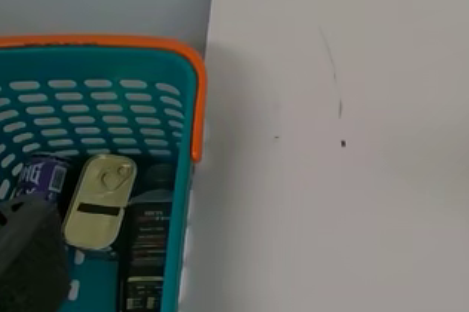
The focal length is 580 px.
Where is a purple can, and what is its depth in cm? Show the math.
Pixel: (42, 177)
Edge pixels: (21, 172), (64, 183)
Size in the image = √((64 - 21)² + (183 - 172)²) = 44 px
Real size ≈ 4.4 cm
Distance = focal length · real size / size in the image = 580 · 4.4 / 44 = 58.0 cm
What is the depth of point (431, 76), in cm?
54.2
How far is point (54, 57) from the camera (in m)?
0.512
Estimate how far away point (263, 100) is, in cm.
53.0
